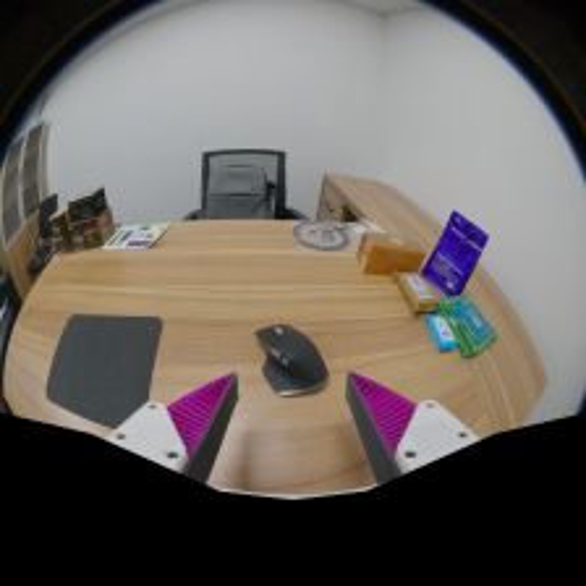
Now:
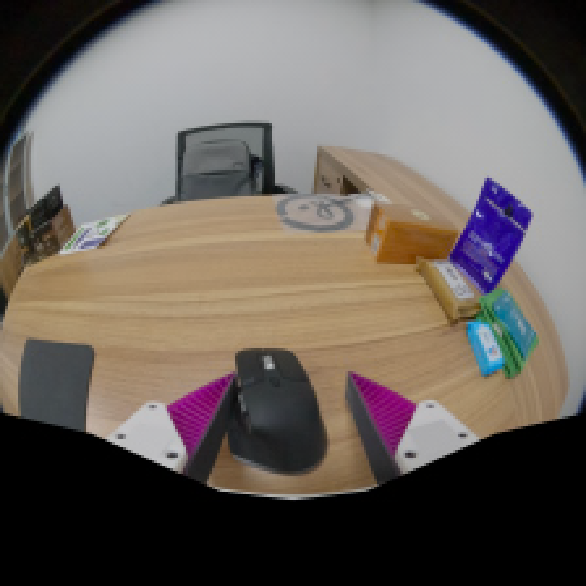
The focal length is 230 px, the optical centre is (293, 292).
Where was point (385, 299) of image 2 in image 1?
[367, 297]
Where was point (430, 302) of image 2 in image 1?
[399, 300]
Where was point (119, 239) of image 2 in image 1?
[167, 243]
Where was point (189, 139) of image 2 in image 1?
[213, 161]
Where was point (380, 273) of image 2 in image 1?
[365, 281]
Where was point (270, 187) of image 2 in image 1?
[281, 209]
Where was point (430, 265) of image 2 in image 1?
[401, 276]
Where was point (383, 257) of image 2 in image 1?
[368, 270]
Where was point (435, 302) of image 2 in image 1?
[404, 301]
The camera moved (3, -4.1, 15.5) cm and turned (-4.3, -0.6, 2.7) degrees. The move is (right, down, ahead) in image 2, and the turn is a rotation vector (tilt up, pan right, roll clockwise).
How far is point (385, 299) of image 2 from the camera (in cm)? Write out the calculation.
Same point in image 1: (367, 297)
Lens distortion: too large to triangulate
Estimated depth ≈ 29.1 cm
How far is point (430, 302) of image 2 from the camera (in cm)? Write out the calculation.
Same point in image 1: (399, 300)
Lens distortion: too large to triangulate
Estimated depth ≈ 29.3 cm
